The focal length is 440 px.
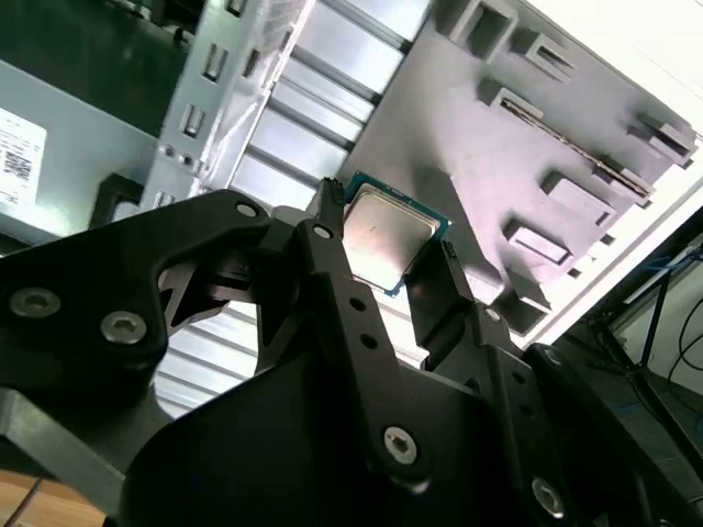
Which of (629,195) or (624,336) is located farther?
(624,336)

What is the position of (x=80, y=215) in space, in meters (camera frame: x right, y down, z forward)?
(-0.119, -0.020, 0.191)

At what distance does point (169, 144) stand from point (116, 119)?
0.030 meters

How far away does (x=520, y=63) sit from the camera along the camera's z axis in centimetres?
29.2

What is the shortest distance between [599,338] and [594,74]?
124.2 cm

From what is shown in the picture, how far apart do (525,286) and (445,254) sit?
259 mm

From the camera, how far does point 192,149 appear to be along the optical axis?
159mm

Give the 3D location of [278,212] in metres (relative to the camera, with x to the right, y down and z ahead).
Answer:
(-0.021, -0.014, 0.124)

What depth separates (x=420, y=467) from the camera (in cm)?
6.2

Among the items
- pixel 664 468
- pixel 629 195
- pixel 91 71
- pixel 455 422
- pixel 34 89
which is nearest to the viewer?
pixel 455 422

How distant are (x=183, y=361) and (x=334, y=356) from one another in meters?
0.430

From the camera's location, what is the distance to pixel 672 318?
132.8 centimetres

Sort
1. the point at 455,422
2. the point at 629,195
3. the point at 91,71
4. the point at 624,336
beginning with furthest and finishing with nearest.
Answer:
the point at 624,336, the point at 629,195, the point at 91,71, the point at 455,422

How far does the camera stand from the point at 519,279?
1.235 ft

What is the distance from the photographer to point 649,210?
357 mm

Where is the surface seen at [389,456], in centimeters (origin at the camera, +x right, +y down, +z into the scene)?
(0.5, 2.7, 6.1)

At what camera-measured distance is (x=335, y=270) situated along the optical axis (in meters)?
0.098

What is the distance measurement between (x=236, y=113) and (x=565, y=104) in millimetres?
244

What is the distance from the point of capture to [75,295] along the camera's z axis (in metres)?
0.066

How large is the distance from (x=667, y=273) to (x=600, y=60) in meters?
1.037

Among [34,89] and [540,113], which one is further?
[540,113]

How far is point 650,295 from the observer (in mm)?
1260

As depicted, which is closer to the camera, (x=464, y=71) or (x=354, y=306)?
(x=354, y=306)
